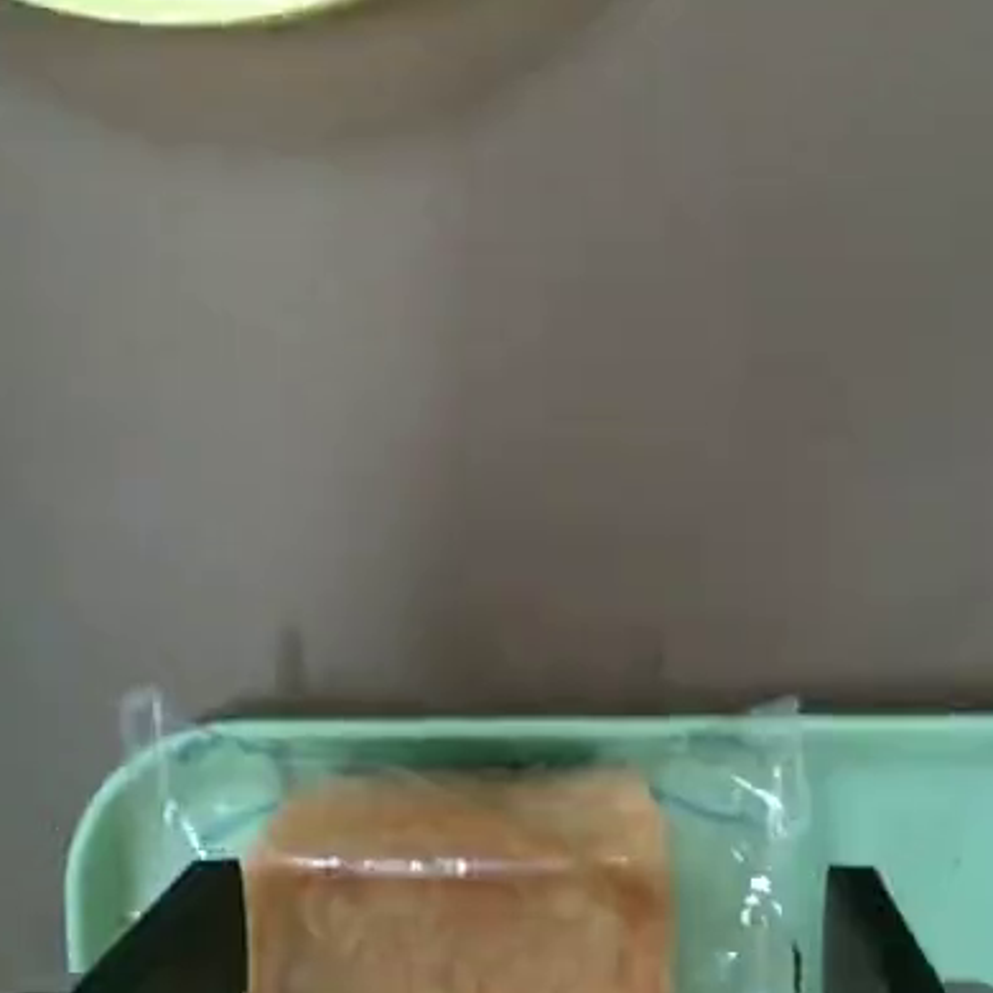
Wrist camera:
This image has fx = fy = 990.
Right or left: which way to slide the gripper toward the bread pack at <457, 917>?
left
